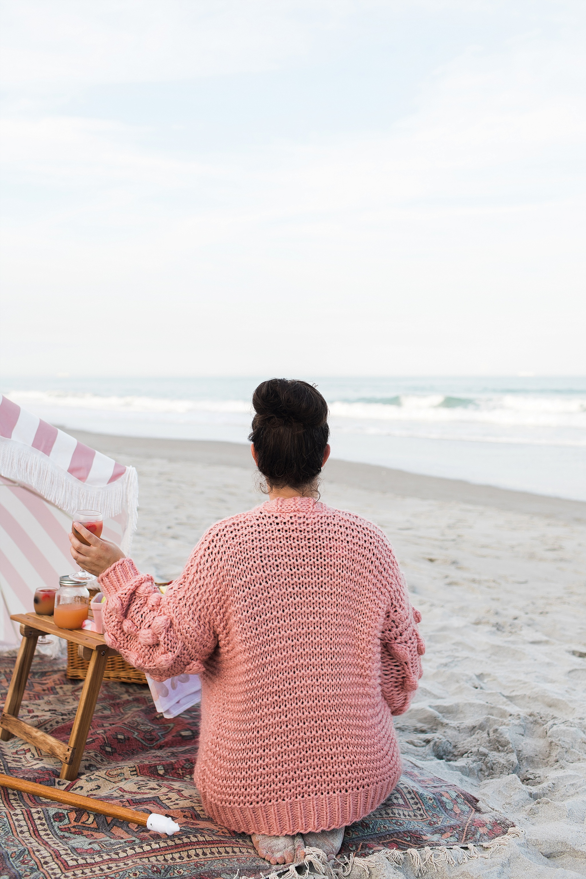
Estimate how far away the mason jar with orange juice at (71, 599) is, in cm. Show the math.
Opposite edges: (69, 575), (64, 628)
Physical span ≈ 21.2 cm
Apparent span = √((69 − 64)² + (628 − 575)²) = 53 px
Focal length ≈ 620 px
Distance = focal length × physical span ÷ apparent span = 620 × 21.2 ÷ 53 = 248.0 cm
